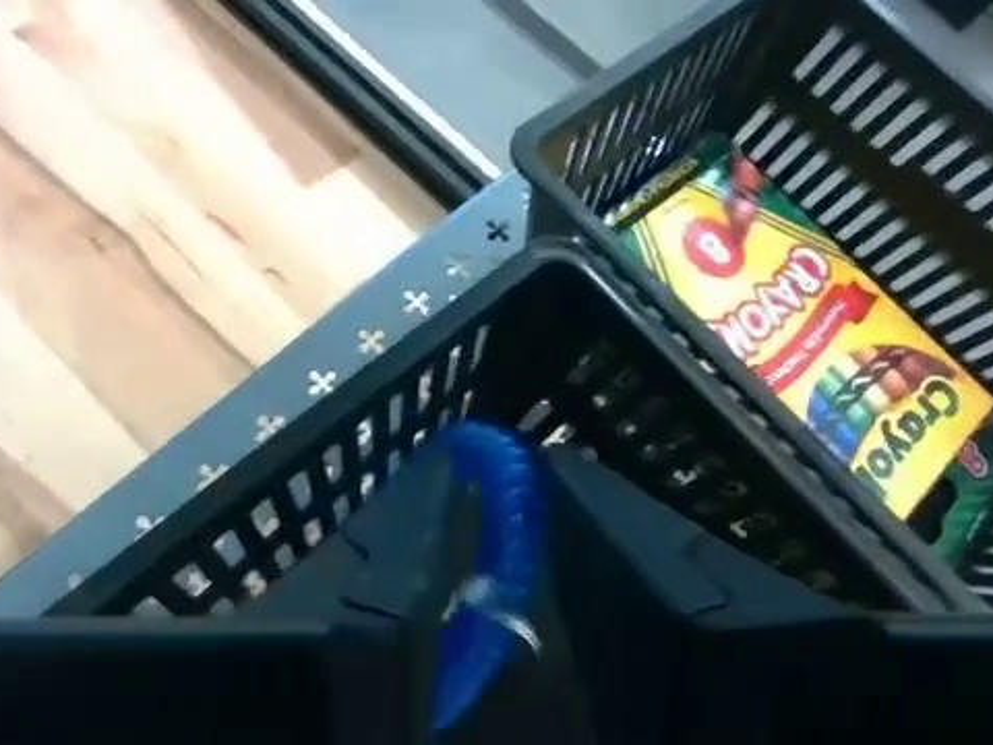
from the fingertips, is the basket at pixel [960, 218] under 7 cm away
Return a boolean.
false

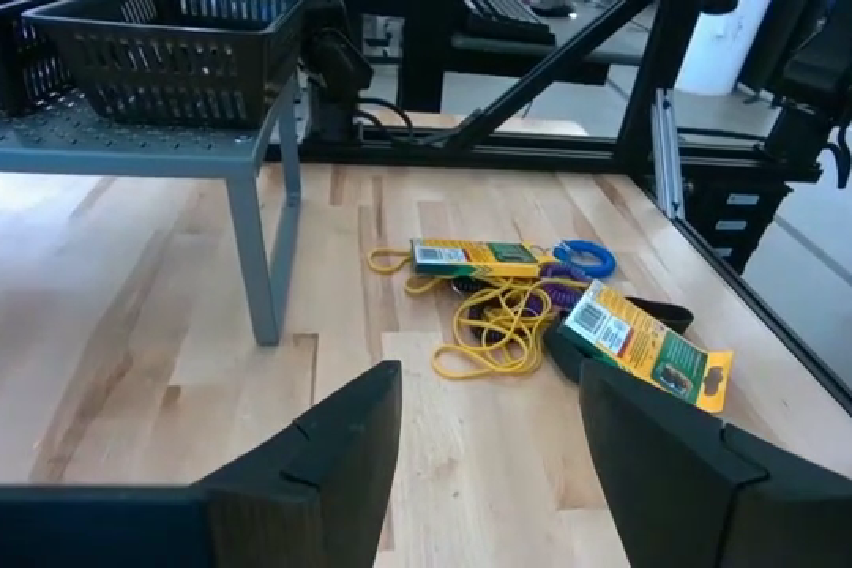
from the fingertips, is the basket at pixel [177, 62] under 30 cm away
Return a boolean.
true

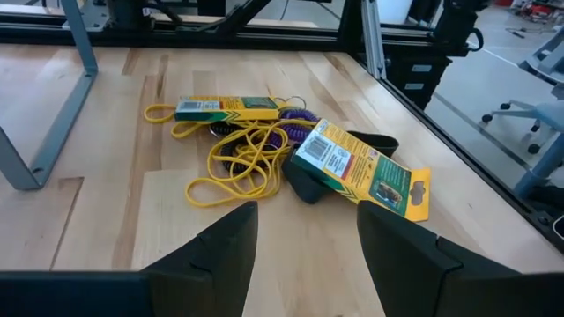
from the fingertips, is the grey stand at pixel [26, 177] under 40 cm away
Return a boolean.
true

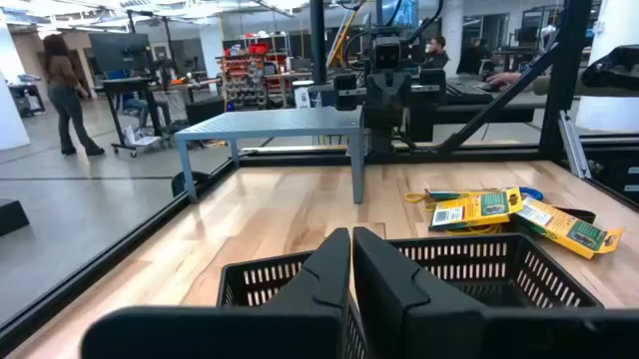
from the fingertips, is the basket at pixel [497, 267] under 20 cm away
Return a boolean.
false

